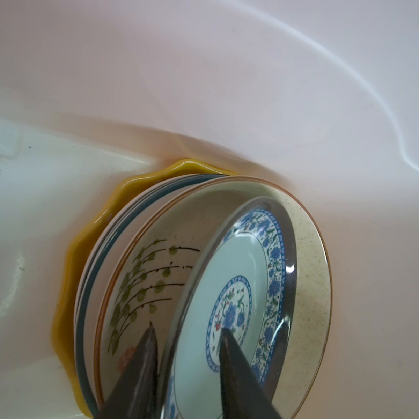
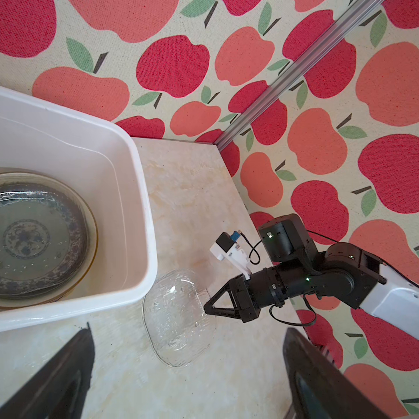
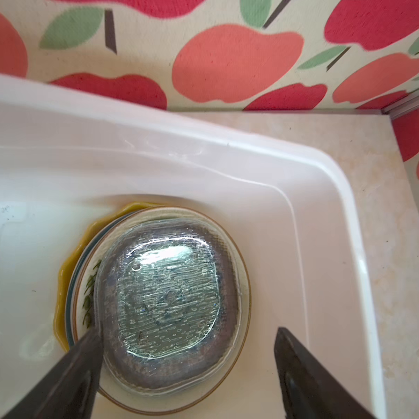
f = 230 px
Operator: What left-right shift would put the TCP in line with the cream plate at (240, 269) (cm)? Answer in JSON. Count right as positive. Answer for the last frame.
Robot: {"right_cm": 6.1}
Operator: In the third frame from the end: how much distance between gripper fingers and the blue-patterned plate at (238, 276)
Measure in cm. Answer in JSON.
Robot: {"estimate_cm": 6.8}
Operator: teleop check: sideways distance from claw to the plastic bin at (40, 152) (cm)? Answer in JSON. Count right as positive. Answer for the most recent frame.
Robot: {"right_cm": -9.4}
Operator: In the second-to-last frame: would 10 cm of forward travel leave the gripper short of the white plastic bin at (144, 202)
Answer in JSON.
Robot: {"estimate": true}
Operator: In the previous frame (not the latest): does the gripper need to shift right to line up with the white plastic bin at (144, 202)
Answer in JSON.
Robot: {"estimate": false}
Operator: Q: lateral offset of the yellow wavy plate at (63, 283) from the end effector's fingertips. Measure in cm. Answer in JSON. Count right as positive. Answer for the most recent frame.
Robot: {"right_cm": -12.1}
